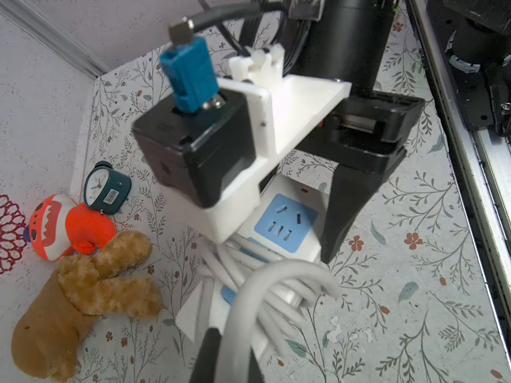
If you push the brown plush toward the centre of the photo, on which side of it are you, left or right?
Left
To move the alarm clock closer to the middle of the picture, which way would it have to go, left or right?
Right
For someone standing in front of the camera and facing it, is the alarm clock to their left or right?
Right
From the camera's own point of view, is the brown plush toward its left or right?
Left
Were the photo printed and hung upside down on a wall, which of the brown plush or the alarm clock would be seen nearer the floor?
The alarm clock
